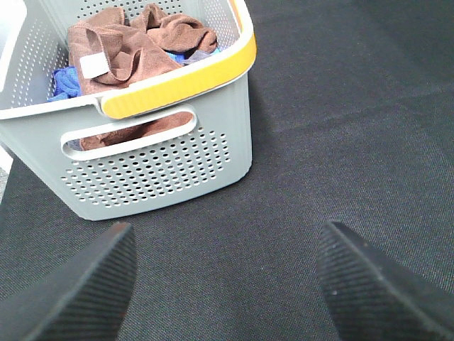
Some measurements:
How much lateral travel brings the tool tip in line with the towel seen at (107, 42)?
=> 16cm left.
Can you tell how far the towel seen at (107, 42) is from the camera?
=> 48cm.
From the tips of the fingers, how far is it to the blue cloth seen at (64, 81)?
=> 44cm.
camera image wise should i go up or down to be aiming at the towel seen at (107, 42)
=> Up.
